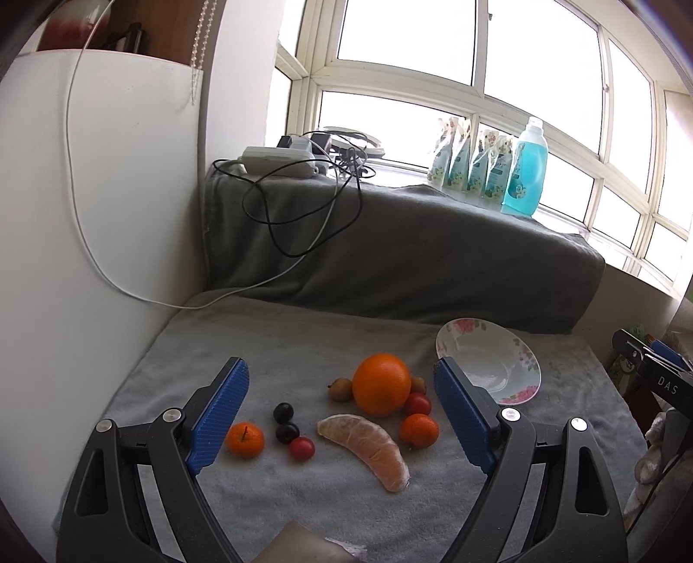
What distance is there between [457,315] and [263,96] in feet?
2.146

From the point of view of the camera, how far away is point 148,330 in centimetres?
30.0

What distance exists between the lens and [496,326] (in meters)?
0.394

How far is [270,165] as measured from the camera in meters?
0.393

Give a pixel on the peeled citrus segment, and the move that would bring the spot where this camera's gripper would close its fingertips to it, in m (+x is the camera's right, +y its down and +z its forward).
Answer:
(368, 446), offset (0.026, 0.120, 0.099)

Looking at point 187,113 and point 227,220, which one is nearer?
point 187,113

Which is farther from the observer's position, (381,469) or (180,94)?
(180,94)

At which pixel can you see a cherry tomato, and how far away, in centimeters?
(301,448), 21.7 centimeters

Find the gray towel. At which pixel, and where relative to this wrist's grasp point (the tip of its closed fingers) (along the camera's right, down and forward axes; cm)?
(302, 337), offset (-5.4, 3.4, 23.7)

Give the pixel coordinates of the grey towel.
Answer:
[277, 342]

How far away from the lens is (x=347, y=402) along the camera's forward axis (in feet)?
0.943

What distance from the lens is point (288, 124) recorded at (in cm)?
89.8

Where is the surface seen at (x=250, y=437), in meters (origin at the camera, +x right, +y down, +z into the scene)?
(-0.084, 0.136, 0.208)

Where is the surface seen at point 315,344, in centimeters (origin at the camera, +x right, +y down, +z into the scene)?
(-3.6, 7.7, 35.9)

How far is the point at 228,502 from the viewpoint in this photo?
0.162 m

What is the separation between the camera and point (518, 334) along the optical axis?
16.77 inches

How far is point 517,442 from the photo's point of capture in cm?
5.5

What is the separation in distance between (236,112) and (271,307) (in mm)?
386

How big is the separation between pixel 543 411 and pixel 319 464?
0.315 metres

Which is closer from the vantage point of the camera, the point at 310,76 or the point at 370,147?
the point at 370,147

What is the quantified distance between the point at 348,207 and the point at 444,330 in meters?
0.231

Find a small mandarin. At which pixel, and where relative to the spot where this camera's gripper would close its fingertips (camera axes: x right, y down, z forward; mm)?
(245,439), offset (-88, 103, 74)
